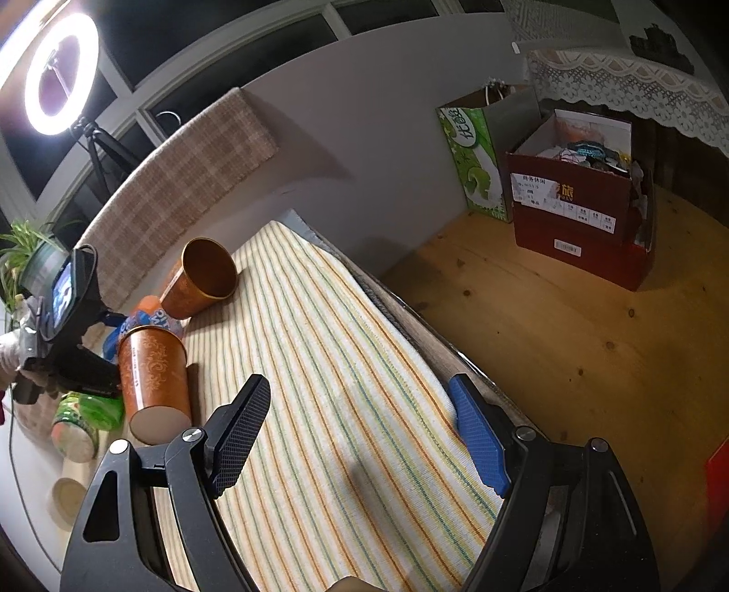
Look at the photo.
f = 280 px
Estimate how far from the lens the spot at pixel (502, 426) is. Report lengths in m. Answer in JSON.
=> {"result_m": 0.074}
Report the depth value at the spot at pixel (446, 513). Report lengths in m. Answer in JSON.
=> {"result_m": 0.078}
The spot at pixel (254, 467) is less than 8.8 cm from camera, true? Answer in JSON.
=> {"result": false}
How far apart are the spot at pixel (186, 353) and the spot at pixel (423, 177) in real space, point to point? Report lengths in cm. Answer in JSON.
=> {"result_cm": 46.9}
